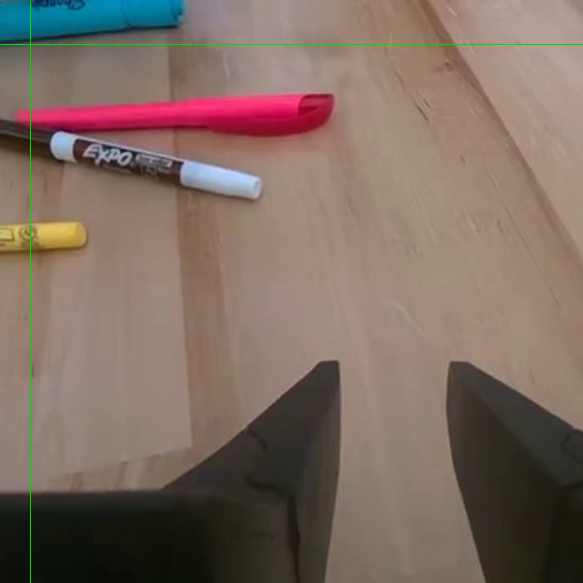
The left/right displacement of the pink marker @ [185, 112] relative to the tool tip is 8 cm to the left.
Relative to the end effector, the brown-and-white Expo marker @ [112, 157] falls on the left.
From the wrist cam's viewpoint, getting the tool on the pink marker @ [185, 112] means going up.
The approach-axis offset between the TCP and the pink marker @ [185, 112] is 14 cm.
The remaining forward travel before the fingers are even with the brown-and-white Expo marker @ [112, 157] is 12 cm.
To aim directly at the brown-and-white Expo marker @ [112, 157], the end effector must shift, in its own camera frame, up.
